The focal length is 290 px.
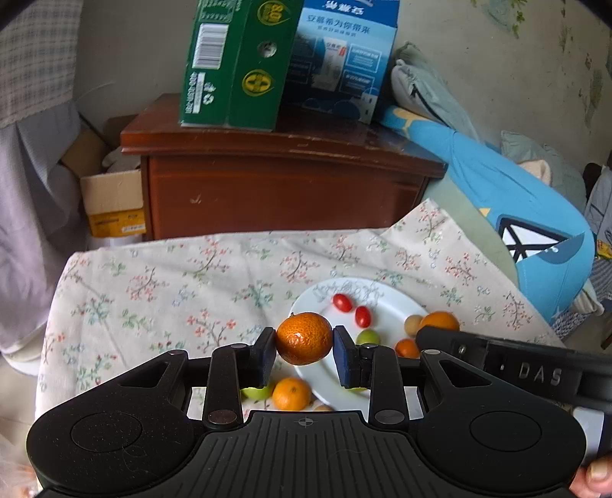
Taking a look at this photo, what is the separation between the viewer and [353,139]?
0.385 meters

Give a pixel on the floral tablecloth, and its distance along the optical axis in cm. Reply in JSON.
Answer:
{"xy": [161, 291], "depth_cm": 31.4}

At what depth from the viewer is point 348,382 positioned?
103 millimetres

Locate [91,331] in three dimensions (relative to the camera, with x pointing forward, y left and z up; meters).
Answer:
(0.243, 0.238, -0.074)

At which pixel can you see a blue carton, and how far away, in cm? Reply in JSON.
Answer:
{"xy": [340, 57], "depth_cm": 46.6}

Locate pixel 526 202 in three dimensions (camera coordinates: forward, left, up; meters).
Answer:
(0.306, -0.307, 0.086)

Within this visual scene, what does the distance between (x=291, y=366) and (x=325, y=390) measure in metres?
0.048

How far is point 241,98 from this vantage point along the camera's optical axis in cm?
27.7

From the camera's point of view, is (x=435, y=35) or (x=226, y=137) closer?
(x=226, y=137)

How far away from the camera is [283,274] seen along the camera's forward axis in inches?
15.11

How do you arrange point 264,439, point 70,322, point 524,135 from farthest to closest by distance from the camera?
point 524,135
point 70,322
point 264,439

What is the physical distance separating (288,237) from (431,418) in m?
0.392

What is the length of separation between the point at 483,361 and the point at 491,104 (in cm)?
110.0

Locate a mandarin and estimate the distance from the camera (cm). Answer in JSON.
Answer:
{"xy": [305, 337], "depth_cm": 14.0}

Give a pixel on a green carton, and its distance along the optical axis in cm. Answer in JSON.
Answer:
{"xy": [233, 65], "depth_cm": 24.8}

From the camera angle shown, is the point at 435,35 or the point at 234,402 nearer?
the point at 234,402

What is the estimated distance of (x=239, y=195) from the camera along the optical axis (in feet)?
1.222

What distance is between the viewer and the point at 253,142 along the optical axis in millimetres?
314

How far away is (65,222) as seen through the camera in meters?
0.376

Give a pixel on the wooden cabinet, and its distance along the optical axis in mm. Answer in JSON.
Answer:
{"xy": [282, 183], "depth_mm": 381}

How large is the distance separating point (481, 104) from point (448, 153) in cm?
67.2

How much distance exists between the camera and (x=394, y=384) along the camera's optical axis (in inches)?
2.96
